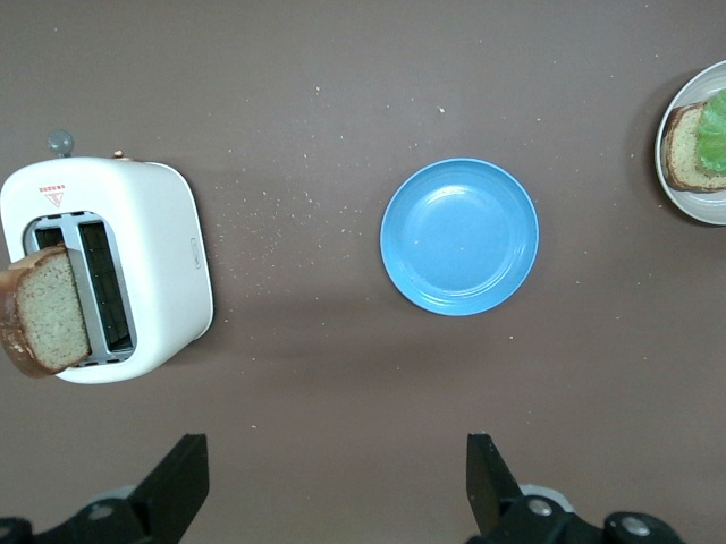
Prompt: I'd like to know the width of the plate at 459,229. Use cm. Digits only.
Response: 19.8

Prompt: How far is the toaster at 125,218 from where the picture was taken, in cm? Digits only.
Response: 40.9

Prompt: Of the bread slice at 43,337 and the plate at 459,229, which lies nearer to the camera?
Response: bread slice

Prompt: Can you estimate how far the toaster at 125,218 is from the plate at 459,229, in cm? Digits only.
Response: 37.9

